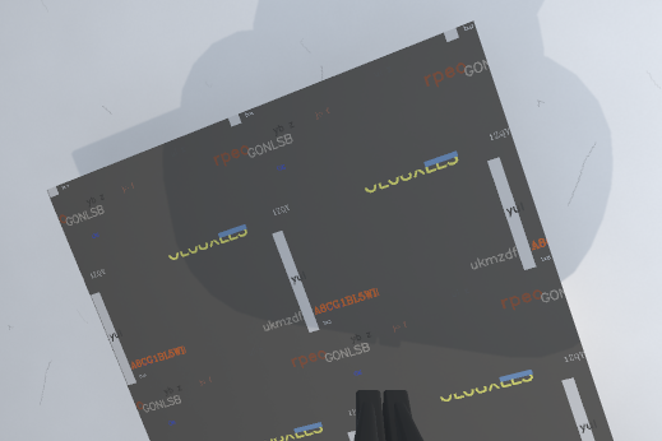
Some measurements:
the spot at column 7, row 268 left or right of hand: Left
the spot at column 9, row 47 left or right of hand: Left
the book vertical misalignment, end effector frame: Up by 0.7in
